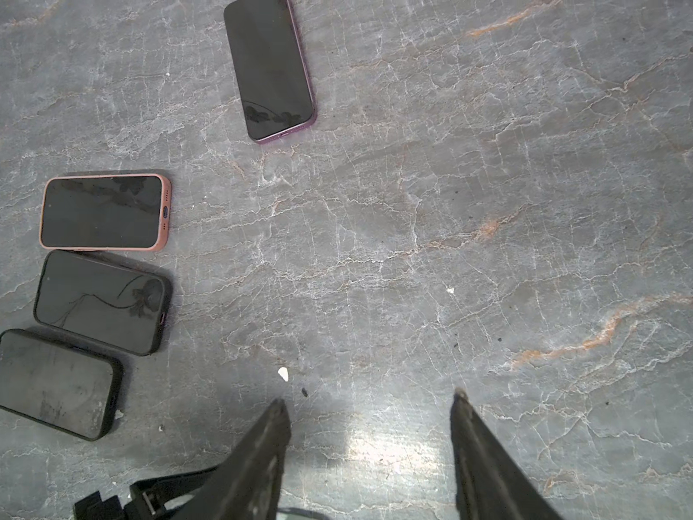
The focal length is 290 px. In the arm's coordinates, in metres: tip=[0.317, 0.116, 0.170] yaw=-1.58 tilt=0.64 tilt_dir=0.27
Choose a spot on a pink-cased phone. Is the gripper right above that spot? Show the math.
Pink-cased phone: at (157, 246)
Spot straight below the gripper: (401, 341)
Offset right in the picture ≈ -0.240 m
Offset up in the picture ≈ 0.083 m
Picture right, in the arm's axes = (cos(yaw), sin(yaw)) = (cos(-1.58), sin(-1.58)) = (-0.009, -1.000)
Picture up, in the arm's axes = (-sin(yaw), cos(yaw)) = (1.000, -0.009)
Move = offset right * picture right + offset up * picture up = -0.240 * (-0.009, -1.000) + 0.083 * (1.000, -0.009) = (0.085, 0.239) m
Target = tip + move = (0.317, 0.116) + (0.085, 0.239) = (0.402, 0.355) m
Distance to move = sqrt(0.085^2 + 0.239^2) = 0.254 m
Lined up (within 0.02 m)? 0.254 >= 0.02, so no
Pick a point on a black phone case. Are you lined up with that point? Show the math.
Black phone case: at (56, 343)
Spot straight below the gripper: (401, 341)
Offset right in the picture ≈ -0.353 m
Offset up in the picture ≈ -0.008 m
Picture right, in the arm's axes = (cos(yaw), sin(yaw)) = (cos(-1.58), sin(-1.58)) = (-0.009, -1.000)
Picture up, in the arm's axes = (-sin(yaw), cos(yaw)) = (1.000, -0.009)
Move = offset right * picture right + offset up * picture up = -0.353 * (-0.009, -1.000) + (-0.008) * (1.000, -0.009) = (-0.005, 0.353) m
Target = tip + move = (0.317, 0.116) + (-0.005, 0.353) = (0.312, 0.469) m
Distance to move = sqrt((-0.005)^2 + 0.353^2) = 0.353 m
Lined up (within 0.02 m)? 0.353 >= 0.02, so no
